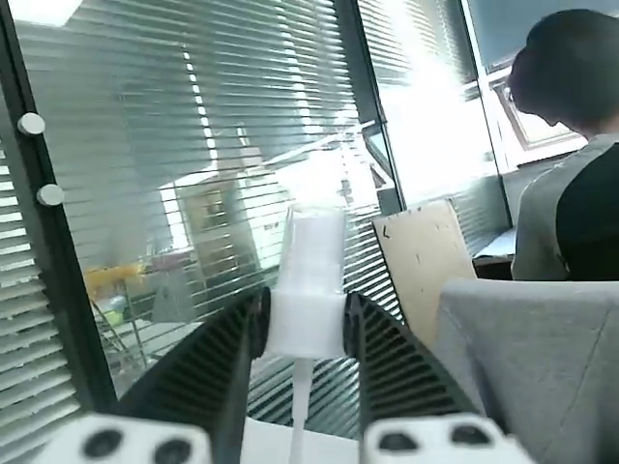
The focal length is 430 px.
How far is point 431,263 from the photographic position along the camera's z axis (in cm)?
140.7

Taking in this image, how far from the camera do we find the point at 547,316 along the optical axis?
0.428 m

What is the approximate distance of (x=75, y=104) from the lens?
755 mm

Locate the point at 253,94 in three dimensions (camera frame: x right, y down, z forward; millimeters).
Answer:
(-159, -343, 1084)

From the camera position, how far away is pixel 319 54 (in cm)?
132.4

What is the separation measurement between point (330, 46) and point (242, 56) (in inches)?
15.71

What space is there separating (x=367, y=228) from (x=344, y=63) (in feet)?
1.795

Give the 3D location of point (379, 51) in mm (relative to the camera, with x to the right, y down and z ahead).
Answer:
(226, -662, 1602)

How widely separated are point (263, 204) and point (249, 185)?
0.190 ft

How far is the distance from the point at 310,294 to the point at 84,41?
2.812 feet

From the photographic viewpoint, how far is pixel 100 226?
0.750 metres

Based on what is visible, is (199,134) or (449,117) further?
(449,117)

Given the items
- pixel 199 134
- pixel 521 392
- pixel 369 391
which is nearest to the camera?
pixel 369 391

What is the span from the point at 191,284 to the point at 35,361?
28.6 centimetres

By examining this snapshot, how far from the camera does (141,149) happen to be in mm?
832

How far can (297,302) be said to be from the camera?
13.3 centimetres

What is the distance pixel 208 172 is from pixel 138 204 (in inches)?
7.02

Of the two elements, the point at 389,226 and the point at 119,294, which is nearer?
the point at 119,294

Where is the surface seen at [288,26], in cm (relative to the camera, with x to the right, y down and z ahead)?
(-8.3, -58.1, 123.5)

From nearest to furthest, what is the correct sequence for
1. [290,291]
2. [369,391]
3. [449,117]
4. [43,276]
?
1. [369,391]
2. [290,291]
3. [43,276]
4. [449,117]

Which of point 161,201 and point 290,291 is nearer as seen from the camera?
point 290,291

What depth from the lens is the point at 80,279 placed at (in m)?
0.705

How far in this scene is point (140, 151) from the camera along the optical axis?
829 millimetres
